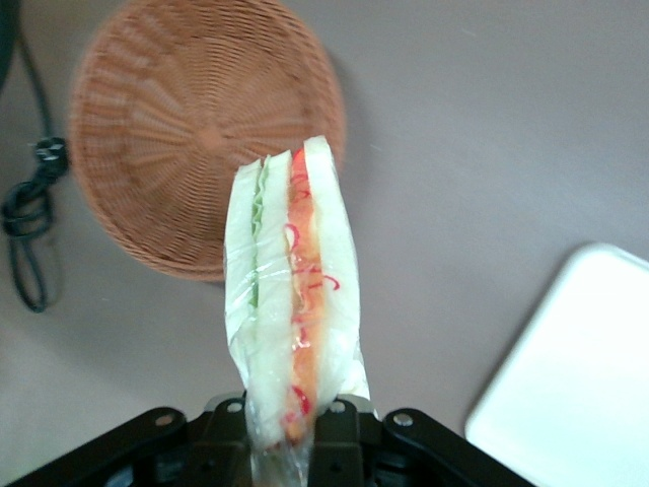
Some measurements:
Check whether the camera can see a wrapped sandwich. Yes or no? Yes.
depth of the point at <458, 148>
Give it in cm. 40.1 centimetres.
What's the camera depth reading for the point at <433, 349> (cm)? 43.7 centimetres.
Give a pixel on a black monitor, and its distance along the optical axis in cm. Can't see any black monitor.
